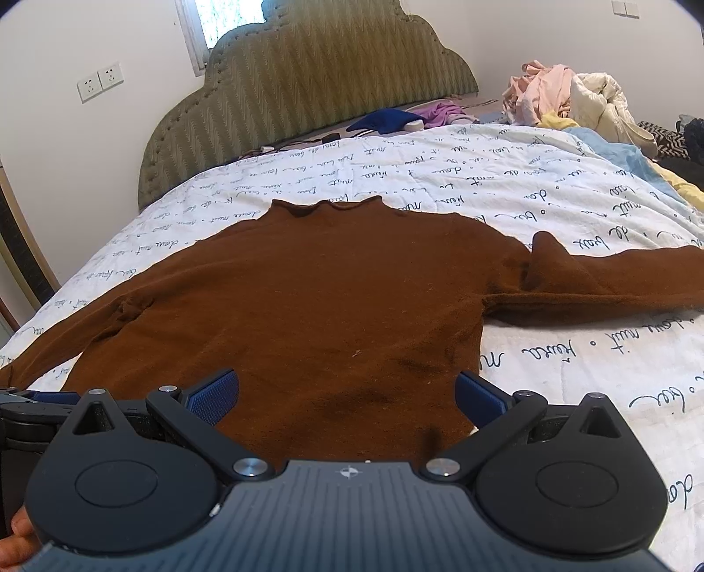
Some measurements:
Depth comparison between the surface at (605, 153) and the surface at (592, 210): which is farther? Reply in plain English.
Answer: Farther: the surface at (605, 153)
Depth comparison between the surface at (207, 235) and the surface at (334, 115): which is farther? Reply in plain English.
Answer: Farther: the surface at (334, 115)
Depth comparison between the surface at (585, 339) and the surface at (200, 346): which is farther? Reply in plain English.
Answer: Farther: the surface at (200, 346)
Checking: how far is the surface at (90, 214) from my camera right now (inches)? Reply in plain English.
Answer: 35.5 inches, roughly.
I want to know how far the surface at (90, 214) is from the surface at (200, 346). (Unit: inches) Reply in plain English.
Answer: Around 42.4 inches, point to point.
